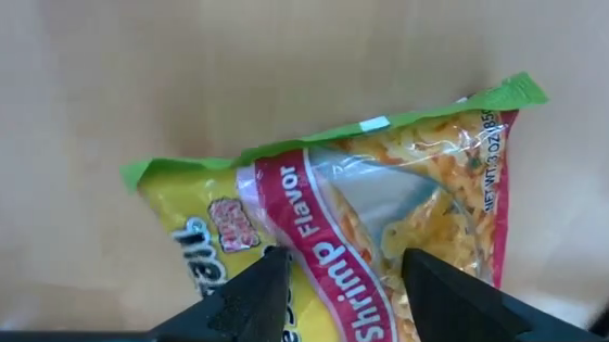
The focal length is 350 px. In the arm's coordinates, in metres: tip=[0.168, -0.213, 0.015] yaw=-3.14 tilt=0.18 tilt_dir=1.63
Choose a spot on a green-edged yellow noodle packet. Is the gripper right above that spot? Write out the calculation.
Green-edged yellow noodle packet: at (385, 217)
Going straight down, the gripper lands at: (346, 260)
Offset right in the picture: about 0.011 m
Offset up in the picture: about 0.016 m
Picture right, in the arm's axes = (cos(yaw), sin(yaw)) = (cos(-3.14), sin(-3.14)) = (-1.000, -0.002)
Picture up, in the arm's axes = (-sin(yaw), cos(yaw)) = (0.002, -1.000)
Move = offset right * picture right + offset up * picture up = 0.011 * (-1.000, -0.002) + 0.016 * (0.002, -1.000) = (-0.011, -0.016) m
Target = tip + move = (0.168, -0.213) + (-0.011, -0.016) = (0.157, -0.229) m
Length of the move = sqrt((-0.011)^2 + (-0.016)^2) = 0.019 m
Lined up (within 0.02 m)? 0.019 < 0.02, so yes
